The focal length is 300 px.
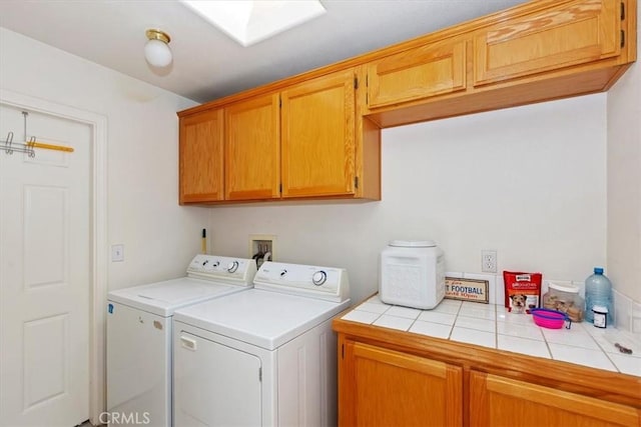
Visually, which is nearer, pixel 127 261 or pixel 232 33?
pixel 232 33

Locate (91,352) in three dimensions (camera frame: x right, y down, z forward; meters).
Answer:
(-1.51, 0.92, 1.96)

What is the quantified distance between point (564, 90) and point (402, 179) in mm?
863

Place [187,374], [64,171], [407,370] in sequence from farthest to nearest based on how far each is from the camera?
[64,171] → [187,374] → [407,370]

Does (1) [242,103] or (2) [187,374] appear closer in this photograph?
(2) [187,374]

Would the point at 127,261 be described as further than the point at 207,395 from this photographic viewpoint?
Yes

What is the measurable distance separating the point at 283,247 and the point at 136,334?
1.08 meters

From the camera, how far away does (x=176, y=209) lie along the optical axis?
8.05 feet

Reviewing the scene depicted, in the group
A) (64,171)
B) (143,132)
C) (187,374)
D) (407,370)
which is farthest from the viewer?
(143,132)

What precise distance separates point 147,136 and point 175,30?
3.10 feet

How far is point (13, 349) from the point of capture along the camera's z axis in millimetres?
1664

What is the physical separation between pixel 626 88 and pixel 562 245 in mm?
709

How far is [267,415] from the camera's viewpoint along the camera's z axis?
118cm

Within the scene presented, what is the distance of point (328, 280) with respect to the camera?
175 centimetres

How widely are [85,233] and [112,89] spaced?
99 cm

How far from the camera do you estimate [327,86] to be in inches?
67.7

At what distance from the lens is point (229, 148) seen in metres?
2.13

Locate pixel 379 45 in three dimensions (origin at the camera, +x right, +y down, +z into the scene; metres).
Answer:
(0.34, -0.99, 1.74)

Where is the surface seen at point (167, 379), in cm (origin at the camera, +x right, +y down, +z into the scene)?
(-79, 86, 153)

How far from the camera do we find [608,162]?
134 cm

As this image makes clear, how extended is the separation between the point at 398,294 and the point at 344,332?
14.7 inches

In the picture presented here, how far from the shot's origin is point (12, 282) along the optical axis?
1.66 metres

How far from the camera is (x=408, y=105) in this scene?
151cm
